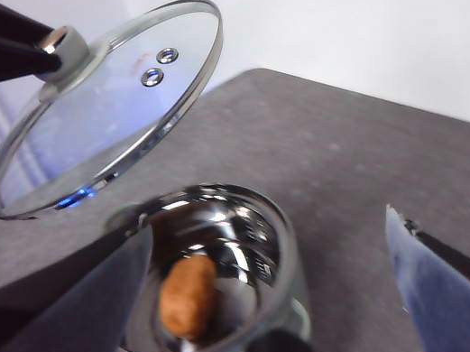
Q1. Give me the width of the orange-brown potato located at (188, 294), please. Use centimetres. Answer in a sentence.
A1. The breadth of the orange-brown potato located at (188, 294) is about 6.2 centimetres.

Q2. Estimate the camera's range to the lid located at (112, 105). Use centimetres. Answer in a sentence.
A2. In camera coordinates, the lid located at (112, 105) has a depth of 28.1 centimetres.

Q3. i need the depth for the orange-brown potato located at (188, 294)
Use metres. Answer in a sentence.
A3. From the lens, the orange-brown potato located at (188, 294) is about 0.437 metres away.

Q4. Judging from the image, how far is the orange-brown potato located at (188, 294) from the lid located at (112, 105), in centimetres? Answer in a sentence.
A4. The distance separating the orange-brown potato located at (188, 294) and the lid located at (112, 105) is roughly 24.4 centimetres.

